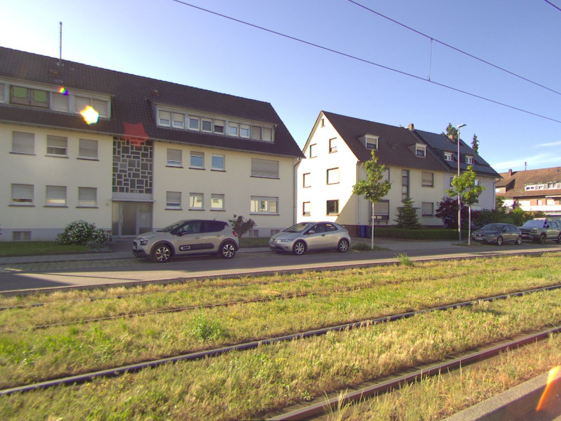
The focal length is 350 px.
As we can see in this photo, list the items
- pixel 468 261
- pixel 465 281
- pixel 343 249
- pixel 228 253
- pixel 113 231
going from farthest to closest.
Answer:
pixel 113 231
pixel 343 249
pixel 228 253
pixel 468 261
pixel 465 281

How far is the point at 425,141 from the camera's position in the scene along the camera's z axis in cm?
3900

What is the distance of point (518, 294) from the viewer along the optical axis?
6724 mm

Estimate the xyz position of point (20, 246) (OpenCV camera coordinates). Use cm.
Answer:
(-1022, 137, 1333)

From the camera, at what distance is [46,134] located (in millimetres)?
18467

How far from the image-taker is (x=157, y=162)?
2152cm

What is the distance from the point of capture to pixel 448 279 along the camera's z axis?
8.11m

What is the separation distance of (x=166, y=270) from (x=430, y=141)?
3735 cm

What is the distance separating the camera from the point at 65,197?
18835 mm

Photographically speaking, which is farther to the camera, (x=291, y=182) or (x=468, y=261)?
(x=291, y=182)

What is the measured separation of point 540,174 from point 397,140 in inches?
1949

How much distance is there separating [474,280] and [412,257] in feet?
12.8

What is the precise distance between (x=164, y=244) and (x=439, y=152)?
112ft

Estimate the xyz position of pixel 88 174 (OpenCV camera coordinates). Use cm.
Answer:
(-1097, -196, 1946)

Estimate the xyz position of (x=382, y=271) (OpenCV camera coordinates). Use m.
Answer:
(2.73, 1.57, 9.33)

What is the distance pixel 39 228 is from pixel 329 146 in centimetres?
2439

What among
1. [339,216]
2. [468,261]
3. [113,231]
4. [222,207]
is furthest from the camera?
[339,216]

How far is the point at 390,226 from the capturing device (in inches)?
1048

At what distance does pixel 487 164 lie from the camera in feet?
137

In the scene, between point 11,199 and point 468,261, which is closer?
point 468,261

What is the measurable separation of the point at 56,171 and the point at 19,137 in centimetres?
230

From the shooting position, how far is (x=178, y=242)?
40.5 feet

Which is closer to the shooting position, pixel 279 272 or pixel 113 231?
pixel 279 272
